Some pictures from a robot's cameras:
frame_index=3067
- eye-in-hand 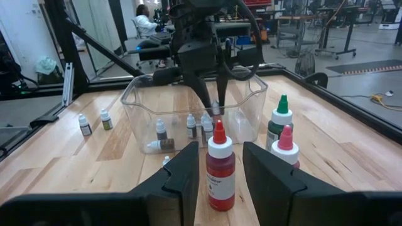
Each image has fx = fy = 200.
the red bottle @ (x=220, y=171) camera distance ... 23 cm.
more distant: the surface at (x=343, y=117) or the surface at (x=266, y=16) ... The surface at (x=266, y=16).
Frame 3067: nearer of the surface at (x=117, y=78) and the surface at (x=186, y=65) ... The surface at (x=186, y=65).
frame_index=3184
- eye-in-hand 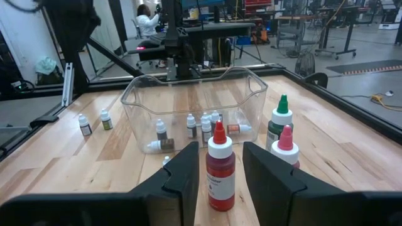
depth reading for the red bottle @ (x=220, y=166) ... 22 cm.
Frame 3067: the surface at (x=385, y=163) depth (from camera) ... 32 cm.
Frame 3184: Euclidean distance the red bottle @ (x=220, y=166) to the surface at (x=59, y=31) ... 66 cm.
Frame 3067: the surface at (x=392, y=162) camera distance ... 32 cm.
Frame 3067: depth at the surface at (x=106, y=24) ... 408 cm.
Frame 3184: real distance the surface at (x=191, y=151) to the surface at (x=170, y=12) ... 61 cm.
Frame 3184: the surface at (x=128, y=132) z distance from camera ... 44 cm.
